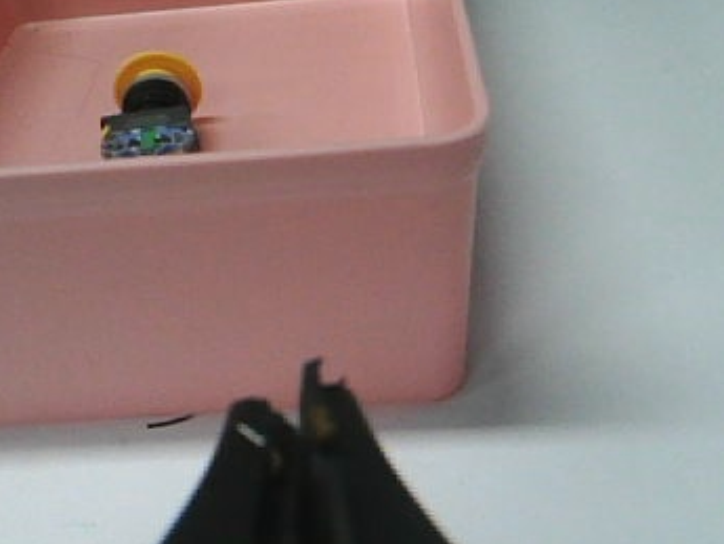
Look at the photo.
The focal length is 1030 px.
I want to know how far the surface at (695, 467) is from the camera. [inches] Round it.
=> around 12 in
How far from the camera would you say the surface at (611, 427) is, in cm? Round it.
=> around 32 cm
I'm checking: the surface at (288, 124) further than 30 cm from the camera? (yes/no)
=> yes
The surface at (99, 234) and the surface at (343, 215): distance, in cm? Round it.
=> around 7 cm
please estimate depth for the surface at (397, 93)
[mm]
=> around 473 mm
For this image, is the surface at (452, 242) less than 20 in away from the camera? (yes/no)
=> yes
